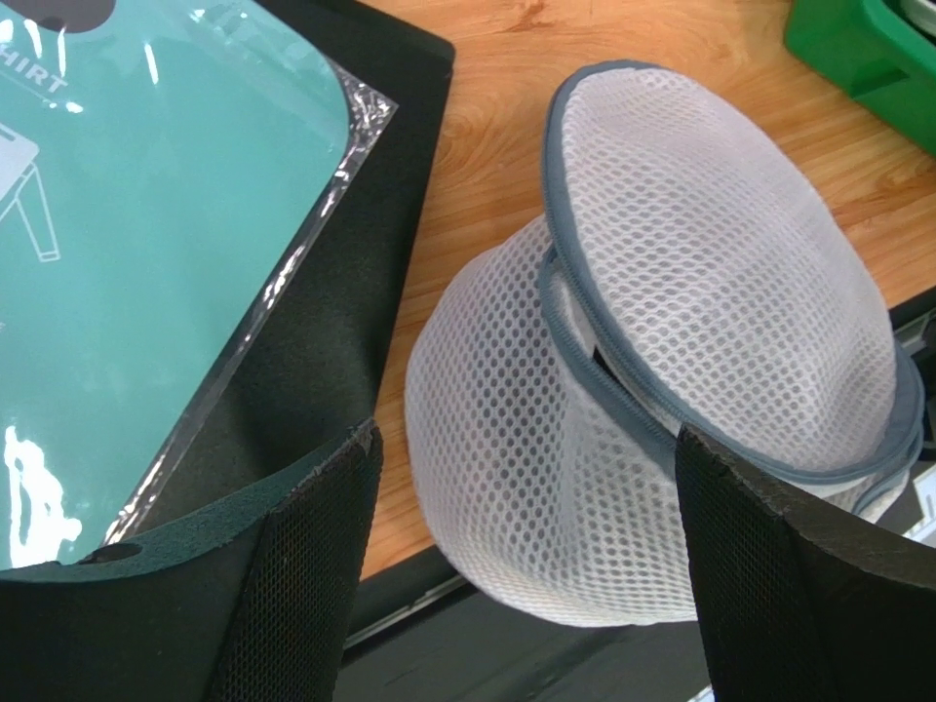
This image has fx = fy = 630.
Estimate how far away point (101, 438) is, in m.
0.212
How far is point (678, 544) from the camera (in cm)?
17.2
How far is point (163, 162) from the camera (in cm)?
22.0
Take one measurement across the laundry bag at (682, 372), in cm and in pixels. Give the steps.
Actual span: about 18.1 cm
Opposite edges: (545, 617), (797, 170)
Apparent span = sqrt((797 - 545)^2 + (617 - 170)^2) = 513 px
